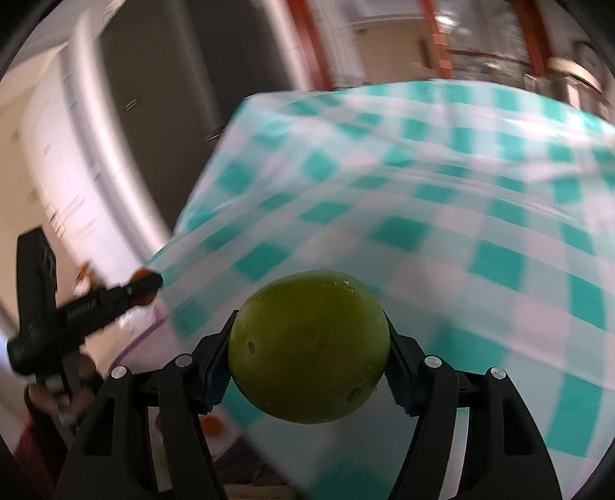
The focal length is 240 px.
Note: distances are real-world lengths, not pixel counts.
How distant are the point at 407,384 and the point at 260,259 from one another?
0.743ft

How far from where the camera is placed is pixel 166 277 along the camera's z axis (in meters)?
0.304

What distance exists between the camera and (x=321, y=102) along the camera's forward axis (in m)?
0.476

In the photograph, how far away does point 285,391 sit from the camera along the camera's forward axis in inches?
2.71

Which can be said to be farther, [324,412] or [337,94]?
[337,94]

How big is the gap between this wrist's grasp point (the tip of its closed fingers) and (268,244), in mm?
180

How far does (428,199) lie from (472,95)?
317 mm

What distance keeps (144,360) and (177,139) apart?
0.853 metres

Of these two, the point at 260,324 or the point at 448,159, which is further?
the point at 448,159

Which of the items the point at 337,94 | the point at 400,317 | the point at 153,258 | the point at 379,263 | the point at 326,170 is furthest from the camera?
the point at 337,94

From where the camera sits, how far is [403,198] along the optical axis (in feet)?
0.998

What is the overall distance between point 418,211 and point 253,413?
0.274 m

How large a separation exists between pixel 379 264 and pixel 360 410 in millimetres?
133

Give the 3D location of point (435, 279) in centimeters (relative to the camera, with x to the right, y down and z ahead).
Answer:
(10.8, 2.0, 18.2)

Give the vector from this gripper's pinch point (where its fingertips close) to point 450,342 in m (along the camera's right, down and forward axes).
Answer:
(0.096, 0.023, 0.006)

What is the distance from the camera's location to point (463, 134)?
36.2cm

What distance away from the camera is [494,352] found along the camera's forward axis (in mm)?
115

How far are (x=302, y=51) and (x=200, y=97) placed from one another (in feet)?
2.572

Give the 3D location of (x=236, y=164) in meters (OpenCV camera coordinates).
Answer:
(-0.139, -0.175, 0.418)

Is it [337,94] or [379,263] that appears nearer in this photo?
[379,263]

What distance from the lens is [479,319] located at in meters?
0.139

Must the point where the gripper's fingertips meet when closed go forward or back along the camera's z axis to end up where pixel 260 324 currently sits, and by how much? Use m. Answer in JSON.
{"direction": "back", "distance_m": 0.051}

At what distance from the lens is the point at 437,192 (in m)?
0.295

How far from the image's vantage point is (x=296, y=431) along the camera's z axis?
0.118 m

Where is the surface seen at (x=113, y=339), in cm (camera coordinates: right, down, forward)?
(-156.9, 66.1, 133.5)

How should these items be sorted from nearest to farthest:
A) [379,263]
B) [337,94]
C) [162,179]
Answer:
[379,263]
[337,94]
[162,179]

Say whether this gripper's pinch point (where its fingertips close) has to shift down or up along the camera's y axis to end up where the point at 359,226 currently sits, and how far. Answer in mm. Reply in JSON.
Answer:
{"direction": "up", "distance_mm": 72}
